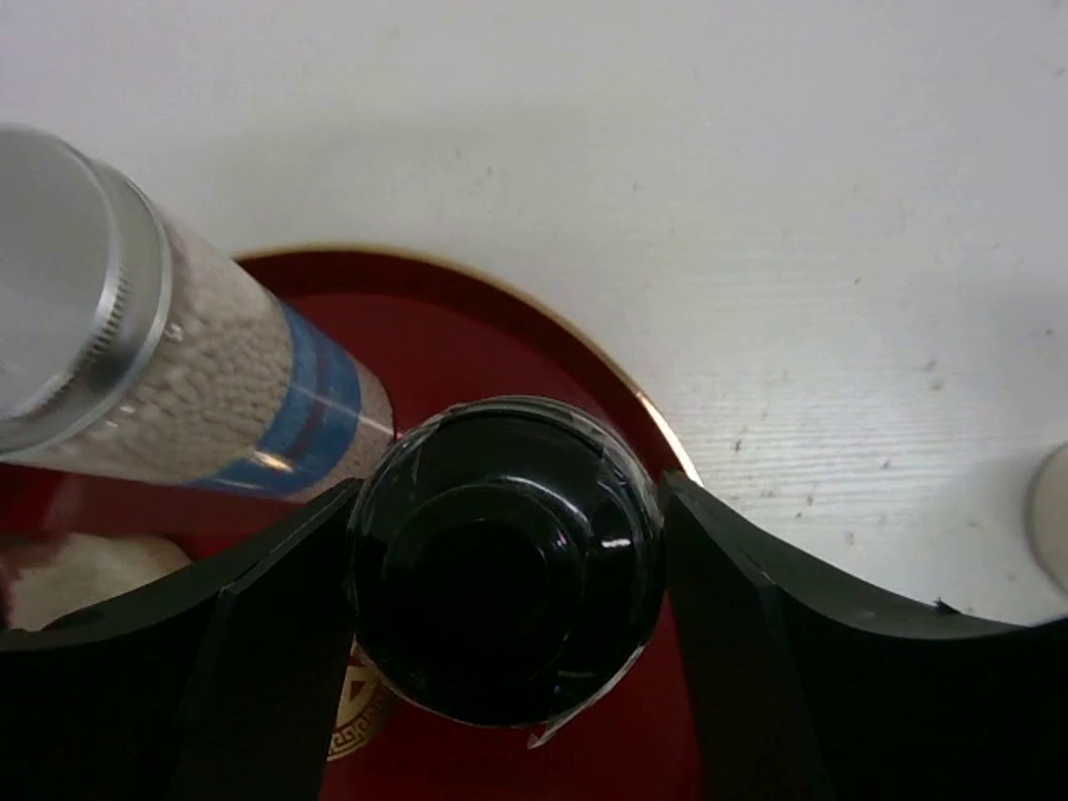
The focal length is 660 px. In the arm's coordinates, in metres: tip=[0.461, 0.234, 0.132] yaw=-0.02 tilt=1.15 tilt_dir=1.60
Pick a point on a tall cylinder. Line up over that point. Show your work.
Tall cylinder: pixel (154, 367)
Spot straight below the gripper: (514, 491)
Gap right in the image ≈ -0.060 m
Gap up in the image ≈ 0.018 m
Image right, in the arm's axes = (cos(yaw), sin(yaw)) = (cos(-0.02), sin(-0.02)) = (1.000, -0.020)
Image up, in the arm's axes = (-sin(yaw), cos(yaw)) = (0.020, 1.000)
Move = gap right · image right + gap up · image up = -0.060 · (1.000, -0.020) + 0.018 · (0.020, 1.000) = (-0.060, 0.019) m
New position = tip + move = (0.461, 0.234) + (-0.060, 0.019) = (0.401, 0.253) m
Length of the move = √((-0.060)² + 0.019²) = 0.063 m
Lined up already (within 0.02 m)? 0.063 ≥ 0.02, so no
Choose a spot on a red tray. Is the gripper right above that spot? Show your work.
Red tray: pixel (446, 337)
Spot straight below the gripper: (514, 491)
Gap right in the image ≈ -0.040 m
Gap up in the image ≈ 0.073 m
Image right, in the arm's axes = (cos(yaw), sin(yaw)) = (cos(-0.02), sin(-0.02)) = (1.000, -0.020)
Image up, in the arm's axes = (-sin(yaw), cos(yaw)) = (0.020, 1.000)
Move = gap right · image right + gap up · image up = -0.040 · (1.000, -0.020) + 0.073 · (0.020, 1.000) = (-0.039, 0.074) m
New position = tip + move = (0.461, 0.234) + (-0.039, 0.074) = (0.422, 0.308) m
Length of the move = √((-0.039)² + 0.074²) = 0.084 m
Lined up (within 0.02 m)? 0.084 ≥ 0.02, so no
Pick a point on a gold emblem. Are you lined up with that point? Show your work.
Gold emblem: pixel (364, 701)
Spot straight below the gripper: (514, 491)
Gap right in the image ≈ -0.068 m
Gap up in the image ≈ -0.059 m
Image right, in the arm's axes = (cos(yaw), sin(yaw)) = (cos(-0.02), sin(-0.02)) = (1.000, -0.020)
Image up, in the arm's axes = (-sin(yaw), cos(yaw)) = (0.020, 1.000)
Move = gap right · image right + gap up · image up = -0.068 · (1.000, -0.020) + (-0.059) · (0.020, 1.000) = (-0.069, -0.058) m
New position = tip + move = (0.461, 0.234) + (-0.069, -0.058) = (0.392, 0.176) m
Length of the move = √((-0.069)² + (-0.058)²) = 0.090 m
Lined up (within 0.02 m)? 0.090 ≥ 0.02, so no
